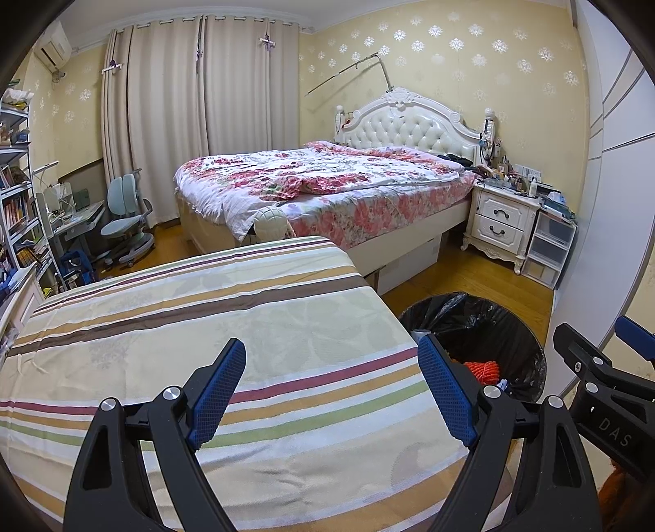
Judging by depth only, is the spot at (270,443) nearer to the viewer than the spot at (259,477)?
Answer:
No
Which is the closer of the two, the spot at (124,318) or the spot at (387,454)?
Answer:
spot at (387,454)
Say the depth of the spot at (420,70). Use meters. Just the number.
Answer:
1.729
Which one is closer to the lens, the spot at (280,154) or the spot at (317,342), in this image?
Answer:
spot at (317,342)
